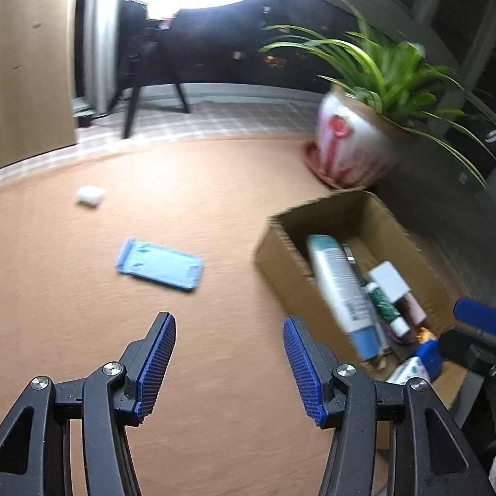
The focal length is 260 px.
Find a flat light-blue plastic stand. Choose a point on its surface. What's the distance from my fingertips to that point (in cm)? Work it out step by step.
Where the fingertips would meet: pixel (228, 318), depth ≈ 13.1 cm
Flat light-blue plastic stand: pixel (160, 263), depth ≈ 24.6 cm
Forward = object depth - fingertip depth = 24.6 - 13.1 = 11.5 cm
Right of the fingertips ≈ -6.7 cm
Down from the fingertips ≈ -2.2 cm
Total distance = √(forward² + right² + down²) = √(11.5² + (-6.7)² + (-2.2)²) = 13.5 cm
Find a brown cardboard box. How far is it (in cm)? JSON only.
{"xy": [280, 258], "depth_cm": 22.2}
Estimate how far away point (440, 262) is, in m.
0.354
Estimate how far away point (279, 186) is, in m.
0.354
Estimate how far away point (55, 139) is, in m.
0.309
